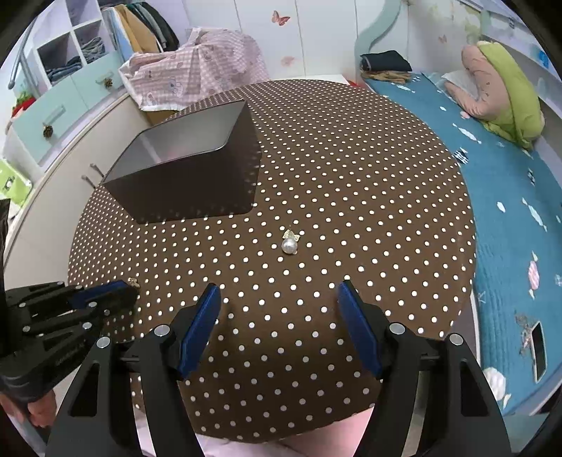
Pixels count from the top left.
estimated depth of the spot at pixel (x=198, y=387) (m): 0.114
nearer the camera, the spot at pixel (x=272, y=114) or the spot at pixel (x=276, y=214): spot at pixel (x=276, y=214)
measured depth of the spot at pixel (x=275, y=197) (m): 0.195
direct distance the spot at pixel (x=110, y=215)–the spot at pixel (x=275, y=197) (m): 0.238
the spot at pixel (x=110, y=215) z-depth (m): 0.240
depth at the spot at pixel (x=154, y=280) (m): 0.169
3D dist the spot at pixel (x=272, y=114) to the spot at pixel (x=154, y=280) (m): 0.275
